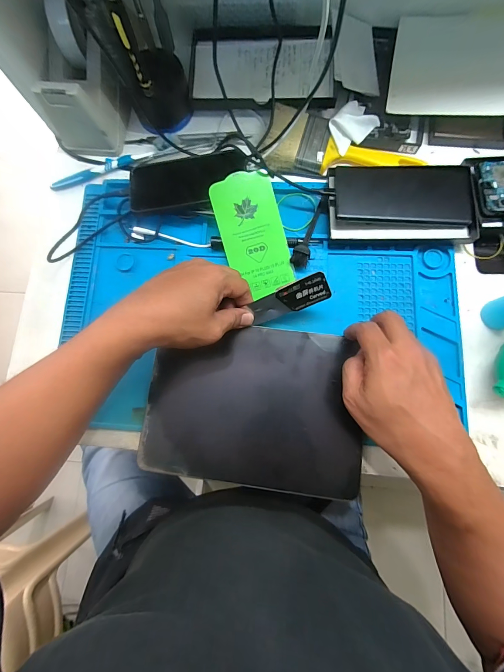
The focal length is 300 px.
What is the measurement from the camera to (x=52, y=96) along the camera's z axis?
0.348 m

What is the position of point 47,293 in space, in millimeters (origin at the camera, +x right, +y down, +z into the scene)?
(-261, -54, 388)

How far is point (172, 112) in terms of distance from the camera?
1.326 feet

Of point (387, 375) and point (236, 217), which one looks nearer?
point (387, 375)

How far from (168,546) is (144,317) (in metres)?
0.250

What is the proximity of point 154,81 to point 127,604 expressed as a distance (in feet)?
1.771

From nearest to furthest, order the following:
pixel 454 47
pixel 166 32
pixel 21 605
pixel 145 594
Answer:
pixel 145 594
pixel 166 32
pixel 454 47
pixel 21 605

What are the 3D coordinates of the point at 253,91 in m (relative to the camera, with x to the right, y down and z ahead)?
(0.002, -0.327, 0.406)

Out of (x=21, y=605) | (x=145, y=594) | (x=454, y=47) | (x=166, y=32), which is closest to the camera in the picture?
(x=145, y=594)

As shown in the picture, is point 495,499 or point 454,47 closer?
point 495,499

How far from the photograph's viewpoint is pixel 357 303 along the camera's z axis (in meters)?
0.368

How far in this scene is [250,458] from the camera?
0.335m

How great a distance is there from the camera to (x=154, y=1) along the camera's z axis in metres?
0.330

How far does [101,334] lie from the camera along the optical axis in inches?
10.23

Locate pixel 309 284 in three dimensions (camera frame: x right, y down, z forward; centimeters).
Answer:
(6.3, -5.6, 33.1)

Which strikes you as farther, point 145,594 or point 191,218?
point 191,218

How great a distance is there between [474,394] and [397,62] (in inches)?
17.07

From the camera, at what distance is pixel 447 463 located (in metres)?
0.239

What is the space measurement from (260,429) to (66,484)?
1094mm

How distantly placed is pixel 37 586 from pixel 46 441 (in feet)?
2.080

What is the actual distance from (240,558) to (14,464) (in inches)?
8.42

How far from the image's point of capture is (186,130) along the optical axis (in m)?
0.420

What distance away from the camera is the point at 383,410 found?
0.255 meters
